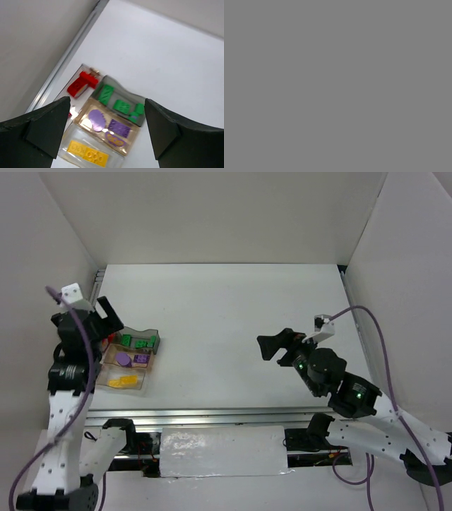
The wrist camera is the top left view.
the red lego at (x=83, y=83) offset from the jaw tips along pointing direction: 18 cm.
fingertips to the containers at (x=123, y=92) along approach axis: 18 cm.
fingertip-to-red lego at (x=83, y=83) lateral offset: Left: 8 cm.
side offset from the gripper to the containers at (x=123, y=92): Right: 4 cm.
